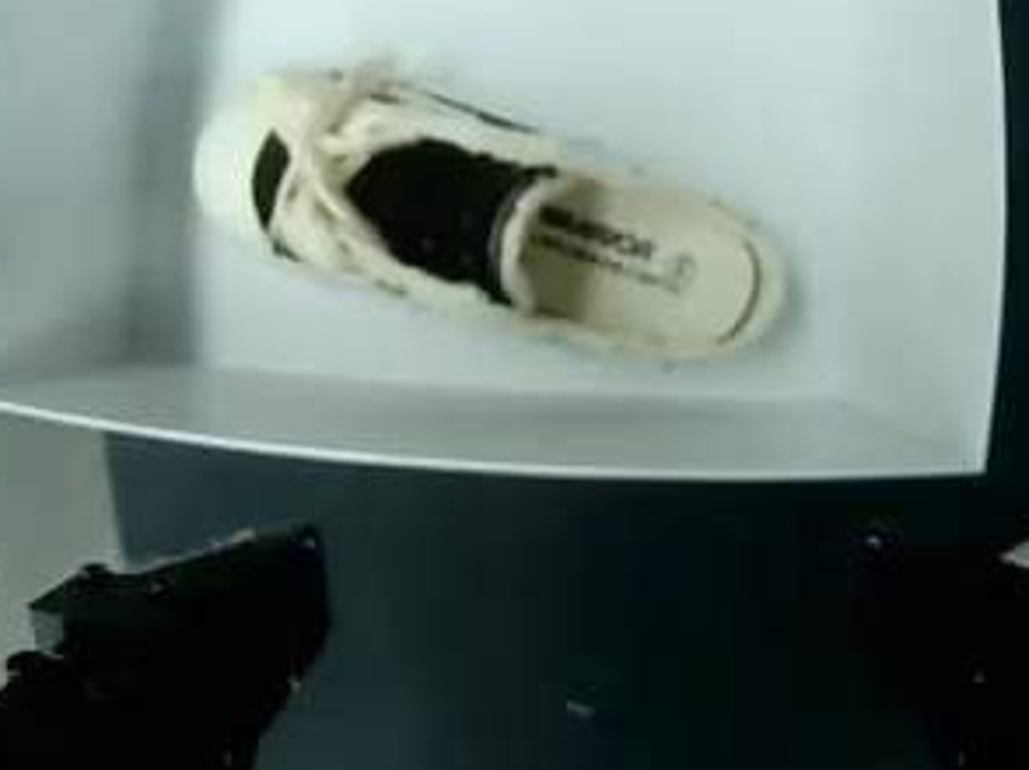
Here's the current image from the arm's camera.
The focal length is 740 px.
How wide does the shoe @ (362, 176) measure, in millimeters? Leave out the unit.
72
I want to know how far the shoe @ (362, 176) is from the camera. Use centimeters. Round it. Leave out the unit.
28
